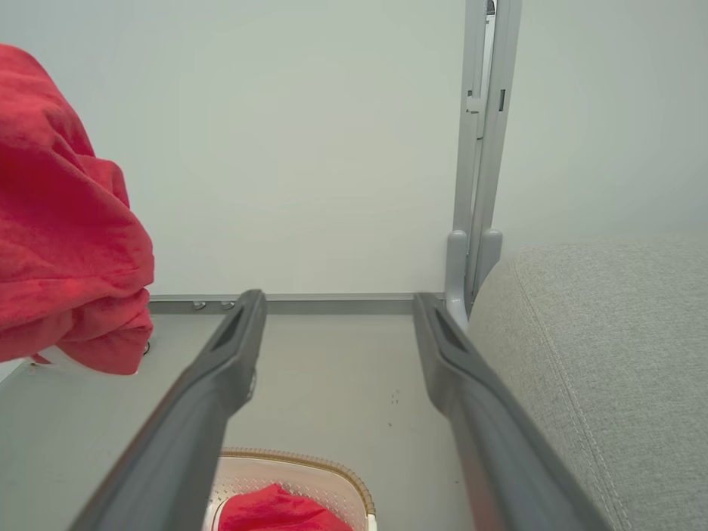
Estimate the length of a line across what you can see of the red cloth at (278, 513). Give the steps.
Actual span ≈ 16.6 cm
Edges: (224, 506), (345, 523)
Span in pixels = sqrt((345 - 224)^2 + (523 - 506)^2) = 122 px
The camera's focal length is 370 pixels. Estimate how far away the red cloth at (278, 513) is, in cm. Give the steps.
Distance from the camera = focal length * actual span / span in pixels = 370 * 16.6 / 122 = 50.3 cm
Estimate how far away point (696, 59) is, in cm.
55.6
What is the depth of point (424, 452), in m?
0.611
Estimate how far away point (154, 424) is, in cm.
6.8
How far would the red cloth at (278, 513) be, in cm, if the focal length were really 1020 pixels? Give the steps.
Distance from the camera = focal length * actual span / span in pixels = 1020 * 16.6 / 122 = 138.8 cm
